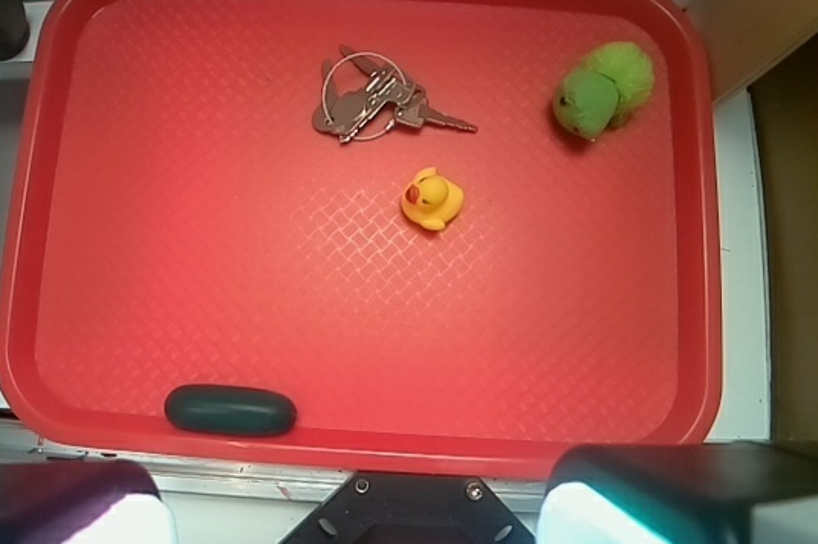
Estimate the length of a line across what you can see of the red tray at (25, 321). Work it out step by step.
True size ≈ 42.4 cm
Edges: (12, 195), (716, 233)
Size in pixels = sqrt((716 - 12)^2 + (233 - 195)^2) = 705 px
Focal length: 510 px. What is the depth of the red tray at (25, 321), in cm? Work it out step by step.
Depth = focal length * true size / size in pixels = 510 * 42.4 / 705 = 30.7 cm
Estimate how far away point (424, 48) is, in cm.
31.3
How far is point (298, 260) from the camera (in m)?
0.30
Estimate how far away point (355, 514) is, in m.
0.27
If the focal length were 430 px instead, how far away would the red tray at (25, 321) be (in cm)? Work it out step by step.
Depth = focal length * true size / size in pixels = 430 * 42.4 / 705 = 25.9 cm
